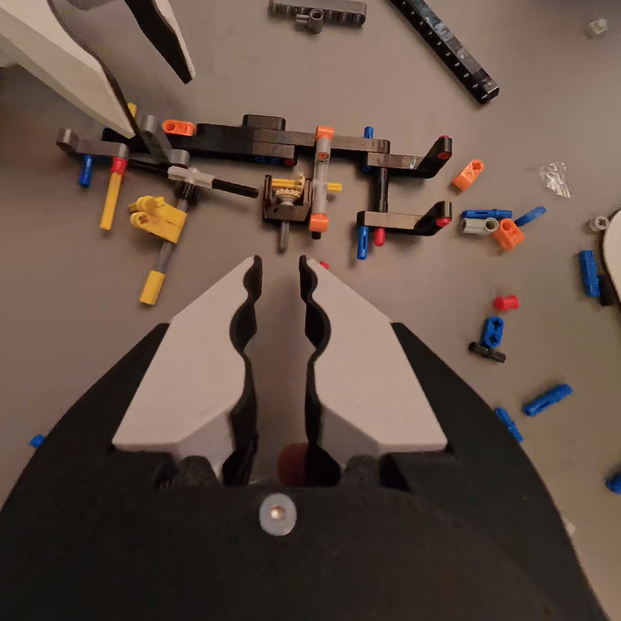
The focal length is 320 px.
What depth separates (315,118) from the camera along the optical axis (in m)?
0.17

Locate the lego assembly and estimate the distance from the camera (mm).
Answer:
[263,145], 160 mm

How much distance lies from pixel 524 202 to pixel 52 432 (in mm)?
221

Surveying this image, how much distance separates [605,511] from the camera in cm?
17.4

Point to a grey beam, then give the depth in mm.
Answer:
(317, 9), 170 mm

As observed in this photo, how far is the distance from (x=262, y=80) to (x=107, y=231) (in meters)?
0.12

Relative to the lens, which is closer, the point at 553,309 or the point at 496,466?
the point at 496,466

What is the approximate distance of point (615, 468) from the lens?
0.18 meters

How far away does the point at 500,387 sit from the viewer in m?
0.17

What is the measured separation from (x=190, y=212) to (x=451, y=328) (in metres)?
0.15

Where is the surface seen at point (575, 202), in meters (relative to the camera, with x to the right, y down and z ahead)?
(0.142, -0.060, 0.185)

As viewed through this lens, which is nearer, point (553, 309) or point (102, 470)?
point (102, 470)

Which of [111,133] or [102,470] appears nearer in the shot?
[102,470]

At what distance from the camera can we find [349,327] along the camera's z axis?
0.10 m

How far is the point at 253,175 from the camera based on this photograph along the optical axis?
0.17 metres

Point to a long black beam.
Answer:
(434, 30)

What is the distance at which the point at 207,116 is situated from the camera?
0.549ft

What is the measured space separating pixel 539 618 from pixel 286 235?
14.5 centimetres

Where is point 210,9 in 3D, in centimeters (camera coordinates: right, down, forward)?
(-5.8, -17.6, 17.2)

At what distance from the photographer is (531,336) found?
6.97 inches
